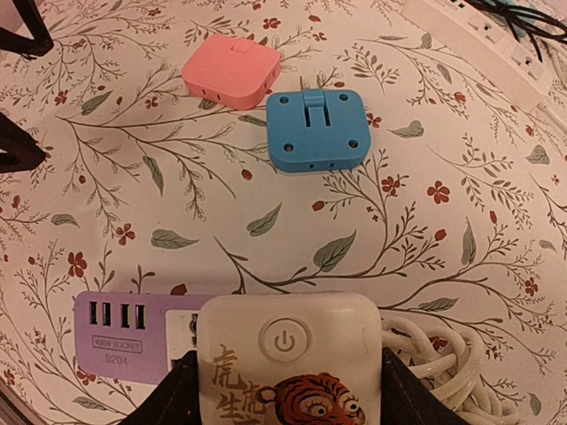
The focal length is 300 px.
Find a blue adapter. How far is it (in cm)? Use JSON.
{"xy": [316, 127], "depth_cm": 18.3}
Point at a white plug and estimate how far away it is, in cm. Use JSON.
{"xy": [288, 350], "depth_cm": 7.8}
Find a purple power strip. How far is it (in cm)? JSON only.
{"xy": [133, 333], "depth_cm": 13.6}
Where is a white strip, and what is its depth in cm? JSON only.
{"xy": [479, 44], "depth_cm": 19.8}
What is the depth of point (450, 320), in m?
0.16
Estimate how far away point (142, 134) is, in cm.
20.2
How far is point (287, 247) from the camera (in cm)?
17.9
